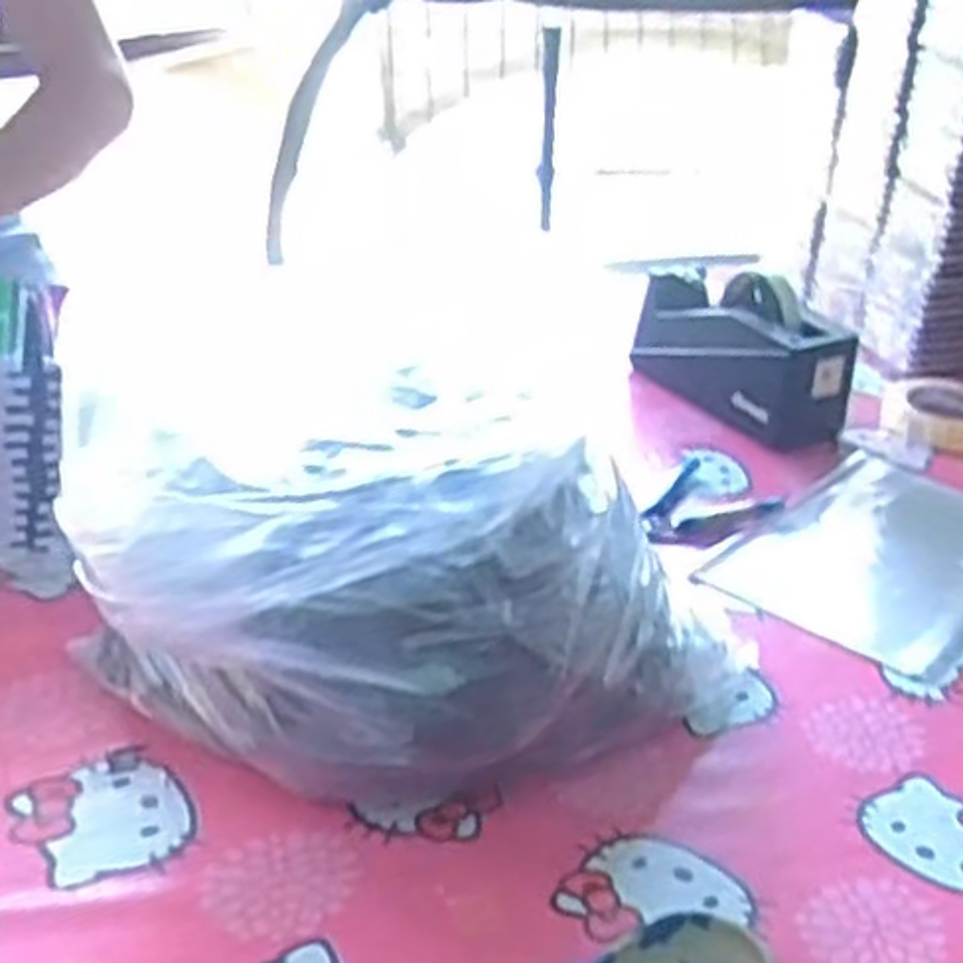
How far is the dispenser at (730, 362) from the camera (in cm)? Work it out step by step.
Edge pixels: (635, 331), (848, 399)
Actual size ~ 19.1 cm
Size in the image = sqrt((848 - 635)**2 + (399 - 331)**2) = 224 px
Focal length ~ 1270 px
Depth = focal length * actual size / size in the image = 1270 * 19.1 / 224 = 108.3 cm
